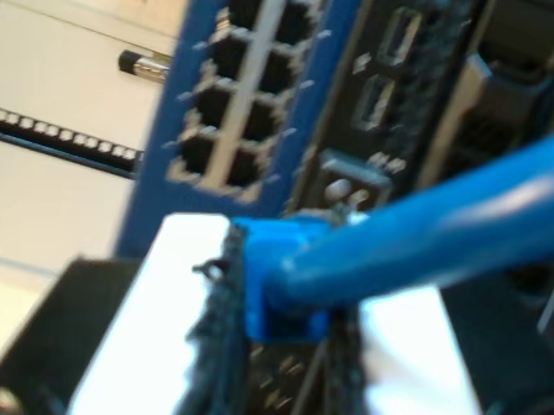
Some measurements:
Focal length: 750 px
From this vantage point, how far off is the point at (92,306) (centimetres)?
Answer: 8.4
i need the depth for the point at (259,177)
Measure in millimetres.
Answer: 240
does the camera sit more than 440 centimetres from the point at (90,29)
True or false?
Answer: False.
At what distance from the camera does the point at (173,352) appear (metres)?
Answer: 0.075
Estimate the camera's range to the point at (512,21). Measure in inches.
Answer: 8.8
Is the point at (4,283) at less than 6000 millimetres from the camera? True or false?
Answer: True.
